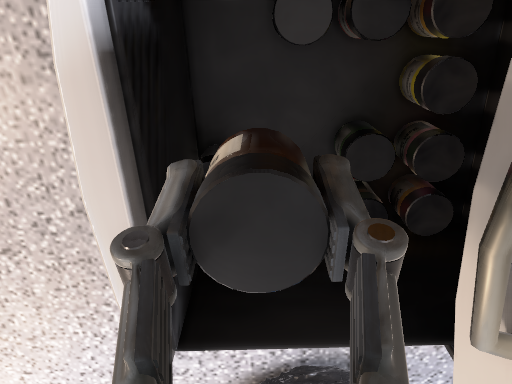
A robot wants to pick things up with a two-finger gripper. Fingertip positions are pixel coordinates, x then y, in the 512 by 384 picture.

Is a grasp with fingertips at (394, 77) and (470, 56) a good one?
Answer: Yes

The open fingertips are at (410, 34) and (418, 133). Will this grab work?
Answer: No

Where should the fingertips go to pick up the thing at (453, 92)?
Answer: [[386, 96], [481, 74]]

